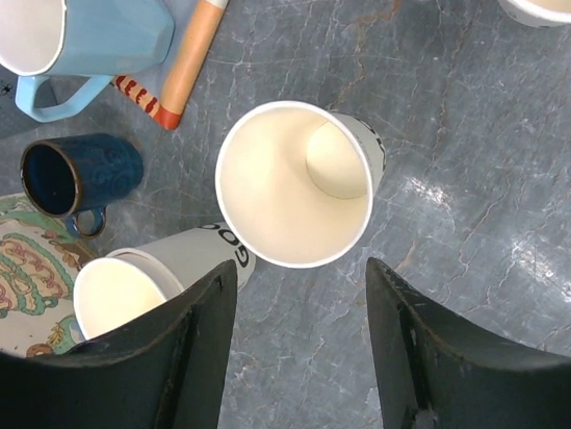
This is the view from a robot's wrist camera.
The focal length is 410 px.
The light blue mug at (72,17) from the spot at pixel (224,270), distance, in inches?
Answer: about 8.0 inches
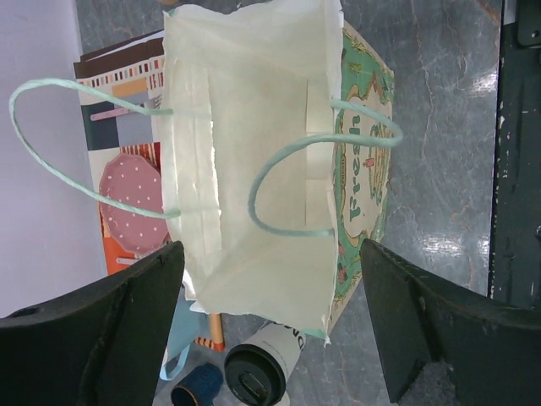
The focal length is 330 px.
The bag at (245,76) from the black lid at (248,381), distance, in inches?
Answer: about 14.6 inches
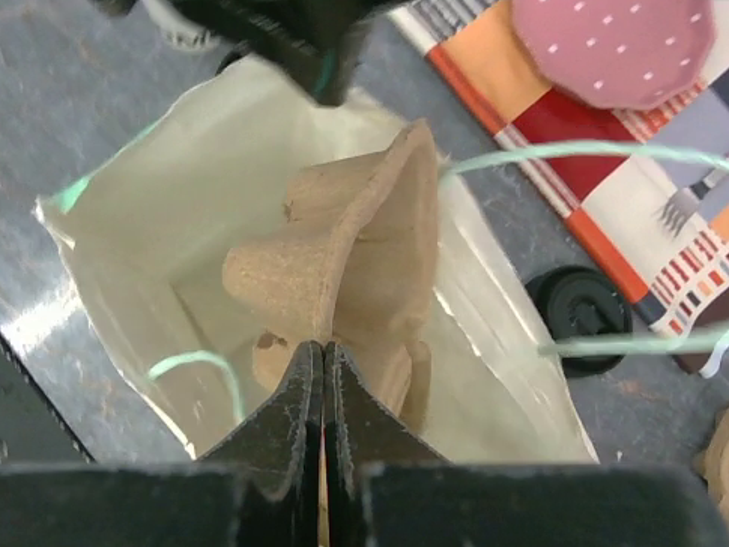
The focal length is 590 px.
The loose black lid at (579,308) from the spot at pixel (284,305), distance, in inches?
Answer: about 14.3 inches
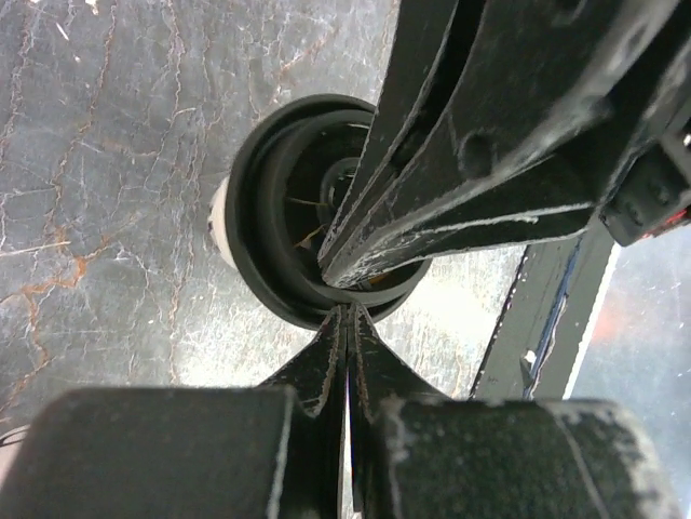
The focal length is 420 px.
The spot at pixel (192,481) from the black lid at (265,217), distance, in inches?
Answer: about 4.5 inches
